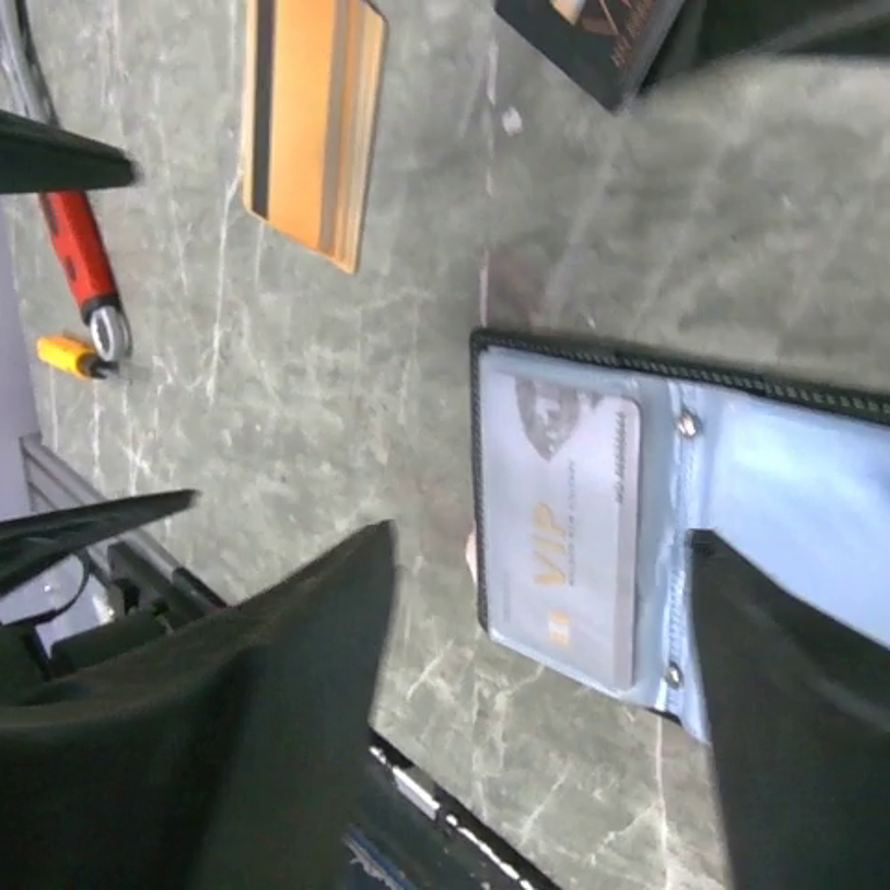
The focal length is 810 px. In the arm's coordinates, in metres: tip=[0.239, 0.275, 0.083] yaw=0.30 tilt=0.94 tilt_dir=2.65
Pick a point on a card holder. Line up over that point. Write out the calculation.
Card holder: pixel (866, 490)
Going straight down, the gripper lands at: (726, 470)
Offset right in the image ≈ 0.034 m
Offset up in the image ≈ 0.002 m
Image right, in the arm's axes = (cos(yaw), sin(yaw)) = (cos(0.30), sin(0.30)) = (0.955, 0.296)
Image up, in the arm's axes = (-sin(yaw), cos(yaw)) = (-0.296, 0.955)
Move = offset right × image right + offset up × image up = 0.034 × (0.955, 0.296) + 0.002 × (-0.296, 0.955) = (0.032, 0.012) m
Target = tip + move = (0.239, 0.275) + (0.032, 0.012) = (0.271, 0.287) m
Distance to move = √(0.032² + 0.012²) = 0.034 m
Lined up before the move (within 0.02 m)? 0.034 ≥ 0.02, so no
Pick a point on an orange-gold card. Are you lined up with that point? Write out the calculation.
Orange-gold card: pixel (314, 38)
Going straight down, the gripper lands at: (726, 470)
Offset right in the image ≈ -0.158 m
Offset up in the image ≈ 0.117 m
Image right, in the arm's axes = (cos(yaw), sin(yaw)) = (cos(0.30), sin(0.30)) = (0.955, 0.296)
Image up, in the arm's axes = (-sin(yaw), cos(yaw)) = (-0.296, 0.955)
Move = offset right × image right + offset up × image up = -0.158 × (0.955, 0.296) + 0.117 × (-0.296, 0.955) = (-0.186, 0.065) m
Target = tip + move = (0.239, 0.275) + (-0.186, 0.065) = (0.053, 0.340) m
Distance to move = √((-0.186)² + 0.065²) = 0.197 m
Lined up (within 0.02 m)? 0.197 ≥ 0.02, so no
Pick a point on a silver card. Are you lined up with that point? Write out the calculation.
Silver card: pixel (560, 431)
Going straight down, the gripper lands at: (726, 470)
Offset right in the image ≈ -0.048 m
Offset up in the image ≈ 0.002 m
Image right, in the arm's axes = (cos(yaw), sin(yaw)) = (cos(0.30), sin(0.30)) = (0.955, 0.296)
Image up, in the arm's axes = (-sin(yaw), cos(yaw)) = (-0.296, 0.955)
Move = offset right × image right + offset up × image up = -0.048 × (0.955, 0.296) + 0.002 × (-0.296, 0.955) = (-0.046, -0.012) m
Target = tip + move = (0.239, 0.275) + (-0.046, -0.012) = (0.193, 0.263) m
Distance to move = √((-0.046)² + (-0.012)²) = 0.048 m
Lined up (within 0.02 m)? 0.048 ≥ 0.02, so no
